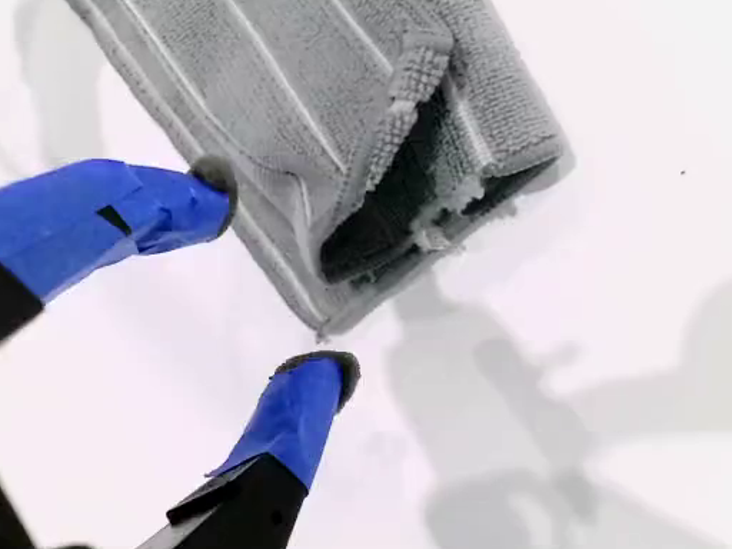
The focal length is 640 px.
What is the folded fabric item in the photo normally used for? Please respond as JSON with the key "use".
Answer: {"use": "wiping, cleaning or drying"}
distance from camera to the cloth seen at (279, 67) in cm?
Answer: 18.0
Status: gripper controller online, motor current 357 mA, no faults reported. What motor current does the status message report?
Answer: The reported motor current is 357 mA.
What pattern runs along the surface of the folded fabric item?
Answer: Parallel lighter stripes
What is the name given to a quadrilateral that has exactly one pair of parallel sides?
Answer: A trapezoid (or trapezium)
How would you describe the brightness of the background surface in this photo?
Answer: Very bright, nearly washed out
